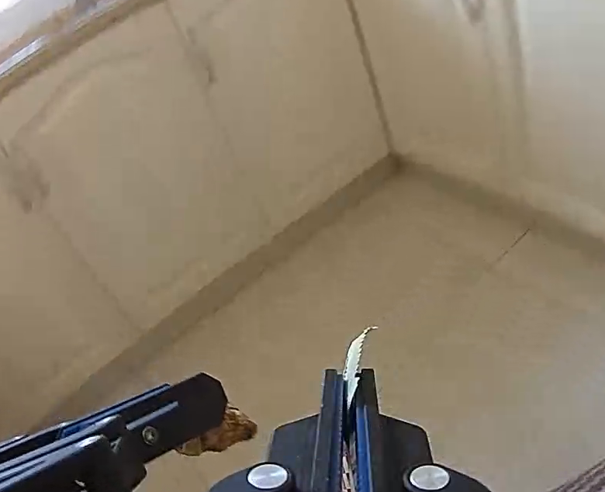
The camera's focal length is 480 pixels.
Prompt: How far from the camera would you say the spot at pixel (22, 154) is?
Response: 815 mm

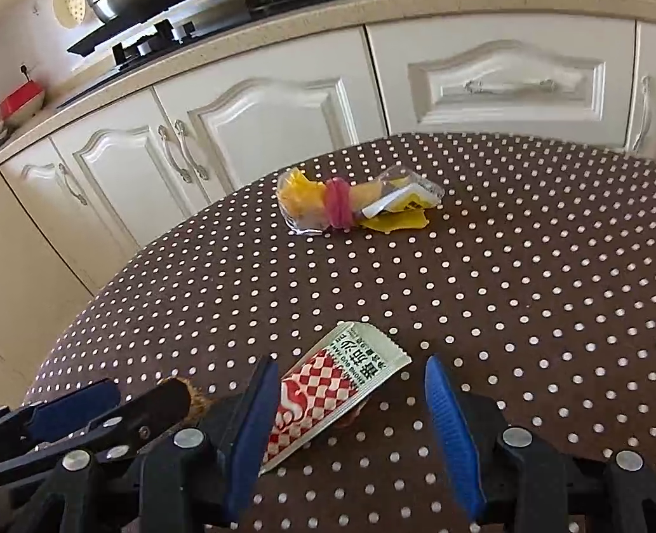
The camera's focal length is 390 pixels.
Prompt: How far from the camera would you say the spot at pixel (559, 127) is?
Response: 504 mm

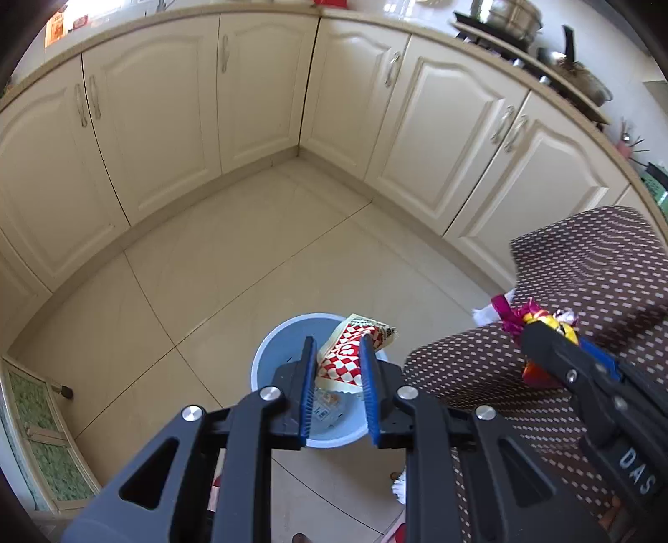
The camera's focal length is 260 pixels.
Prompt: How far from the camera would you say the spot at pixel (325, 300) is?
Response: 794 mm

